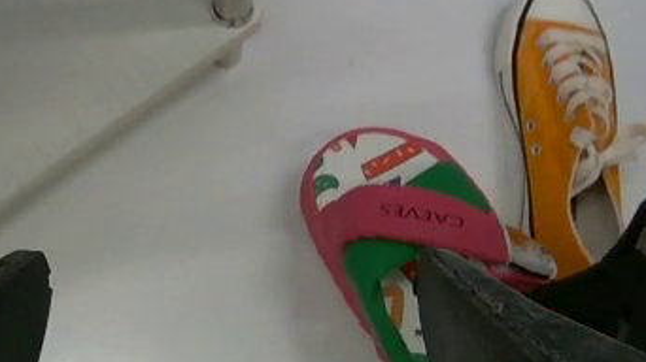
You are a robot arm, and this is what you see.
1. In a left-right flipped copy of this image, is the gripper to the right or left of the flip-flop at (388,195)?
Right.
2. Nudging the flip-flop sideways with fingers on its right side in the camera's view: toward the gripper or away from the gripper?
Toward the gripper.
